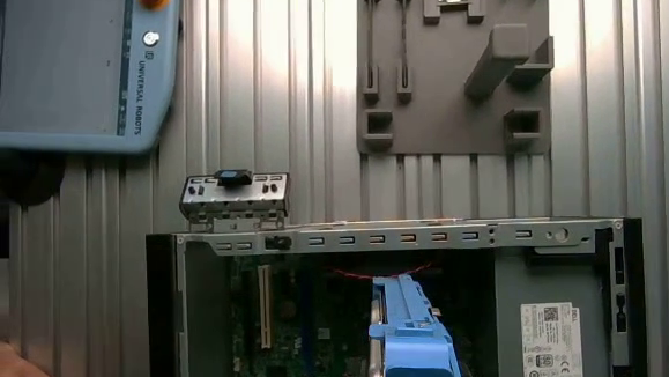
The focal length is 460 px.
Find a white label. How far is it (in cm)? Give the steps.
Position in the image: (550, 324)
Edges: (524, 357), (581, 354)
Apparent size = √((581 − 524)² + (357 − 354)²) = 57 px
True size ≈ 4.2 cm
Distance = focal length × true size / apparent size = 460 × 4.2 / 57 = 33.9 cm
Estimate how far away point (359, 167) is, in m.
0.503
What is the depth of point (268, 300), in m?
0.479
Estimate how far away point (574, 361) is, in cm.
33.3
